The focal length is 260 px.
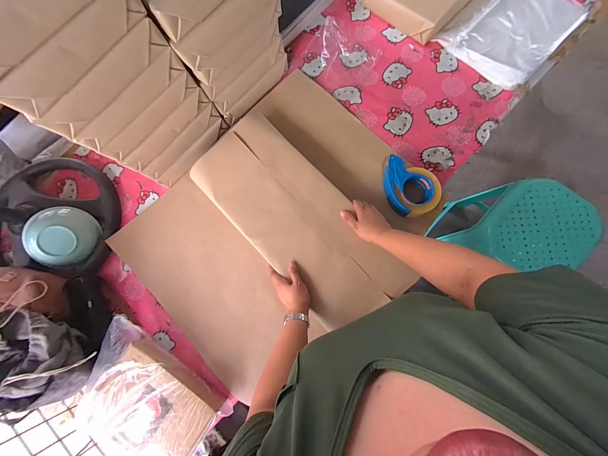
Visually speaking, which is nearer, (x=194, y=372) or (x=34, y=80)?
(x=34, y=80)

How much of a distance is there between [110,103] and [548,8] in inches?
46.21

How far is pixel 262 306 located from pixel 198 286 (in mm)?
184

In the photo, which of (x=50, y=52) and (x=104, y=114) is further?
(x=104, y=114)

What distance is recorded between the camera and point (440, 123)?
75.0 cm

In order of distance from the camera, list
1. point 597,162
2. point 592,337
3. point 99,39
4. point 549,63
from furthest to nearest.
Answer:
point 597,162
point 549,63
point 99,39
point 592,337

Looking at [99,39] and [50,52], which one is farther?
[99,39]

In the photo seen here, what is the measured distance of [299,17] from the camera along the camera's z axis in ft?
2.756

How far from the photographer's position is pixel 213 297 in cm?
70.8

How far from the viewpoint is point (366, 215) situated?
622mm

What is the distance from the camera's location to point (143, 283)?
0.729m

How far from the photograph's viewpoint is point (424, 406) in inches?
8.62

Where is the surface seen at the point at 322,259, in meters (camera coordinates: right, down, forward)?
(0.045, 0.076, 0.640)

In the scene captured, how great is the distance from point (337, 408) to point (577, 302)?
23.2 cm

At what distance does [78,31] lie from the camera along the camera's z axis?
390mm

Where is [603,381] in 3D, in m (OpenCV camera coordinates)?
(0.182, 0.093, 0.160)

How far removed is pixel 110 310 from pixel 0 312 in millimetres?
202

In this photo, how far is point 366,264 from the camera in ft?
2.059

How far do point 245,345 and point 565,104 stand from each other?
1.958 meters

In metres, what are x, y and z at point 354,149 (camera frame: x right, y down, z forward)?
(0.143, -0.221, 0.744)

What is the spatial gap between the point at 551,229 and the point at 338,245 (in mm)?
678

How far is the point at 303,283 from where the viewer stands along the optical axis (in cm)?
62.1

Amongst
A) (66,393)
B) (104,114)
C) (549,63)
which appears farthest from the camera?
(549,63)
